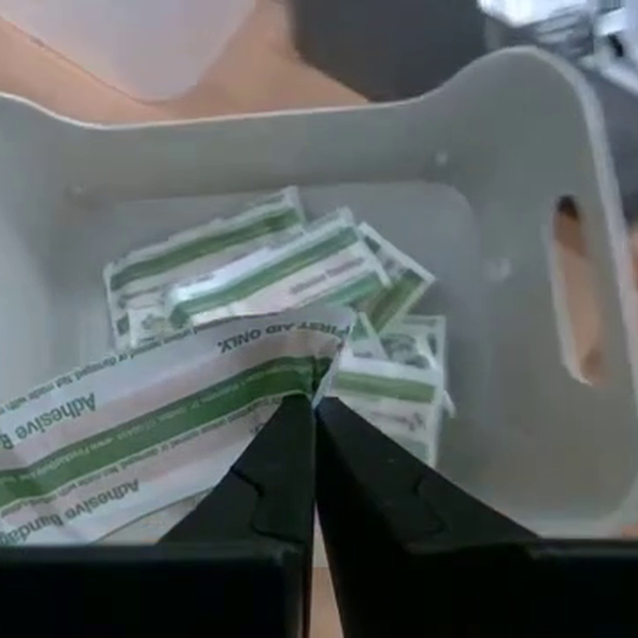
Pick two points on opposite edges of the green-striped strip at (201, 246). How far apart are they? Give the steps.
Physical span ≈ 8.1 cm
Endpoints: (110, 280), (299, 212)
Apparent span = √((299 - 110)² + (280 - 212)²) = 201 px
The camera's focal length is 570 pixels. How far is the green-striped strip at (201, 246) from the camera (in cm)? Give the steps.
Distance from the camera = focal length × physical span / apparent span = 570 × 8.1 / 201 = 23.0 cm
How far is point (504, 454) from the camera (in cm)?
20.8
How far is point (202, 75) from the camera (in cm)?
25.2
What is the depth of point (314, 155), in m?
0.21
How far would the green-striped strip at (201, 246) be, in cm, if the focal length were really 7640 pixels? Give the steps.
Distance from the camera = focal length × physical span / apparent span = 7640 × 8.1 / 201 = 307.9 cm
